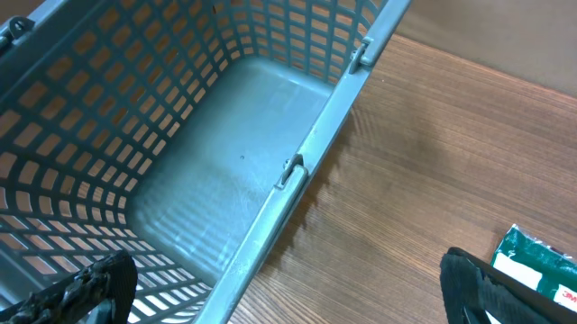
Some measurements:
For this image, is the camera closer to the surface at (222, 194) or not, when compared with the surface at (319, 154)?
nope
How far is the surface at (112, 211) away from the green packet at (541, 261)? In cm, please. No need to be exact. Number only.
59
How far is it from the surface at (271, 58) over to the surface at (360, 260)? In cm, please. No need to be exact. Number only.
36
